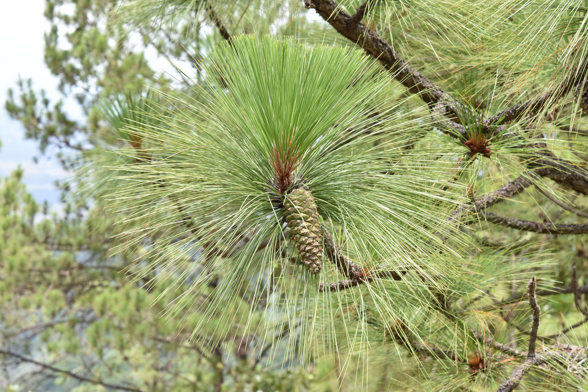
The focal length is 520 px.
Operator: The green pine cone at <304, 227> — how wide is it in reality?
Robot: 4.1 centimetres
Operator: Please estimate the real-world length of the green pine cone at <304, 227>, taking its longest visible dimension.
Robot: 11.5 centimetres
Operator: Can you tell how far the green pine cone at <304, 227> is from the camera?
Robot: 67.5 centimetres
